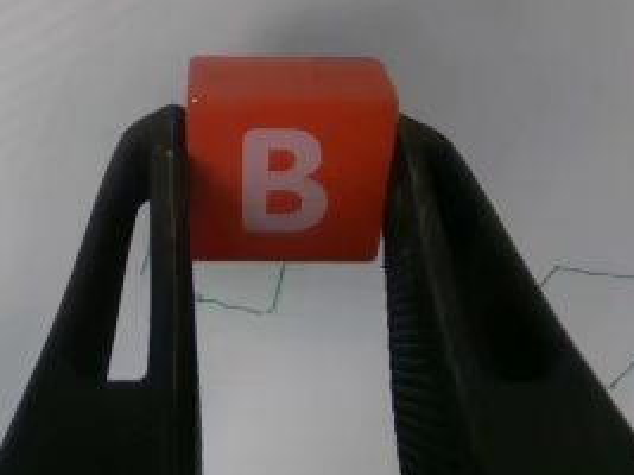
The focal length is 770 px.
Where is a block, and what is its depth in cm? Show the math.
Location: (288, 115)
Endpoints: (188, 159), (390, 159)
Size in the image = 390 − 188 = 202 px
Actual size ≈ 2.9 cm
Depth = focal length × actual size / size in the image = 770 × 2.9 / 202 = 11.1 cm
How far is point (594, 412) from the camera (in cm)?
7.2
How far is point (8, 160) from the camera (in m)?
0.199
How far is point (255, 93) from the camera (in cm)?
10.8
